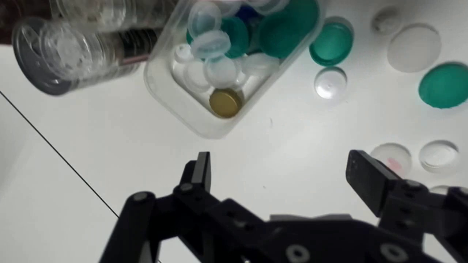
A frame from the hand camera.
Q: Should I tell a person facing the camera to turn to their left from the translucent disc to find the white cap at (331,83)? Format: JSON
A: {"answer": "no"}
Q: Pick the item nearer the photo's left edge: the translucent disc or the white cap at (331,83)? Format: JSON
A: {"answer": "the white cap"}
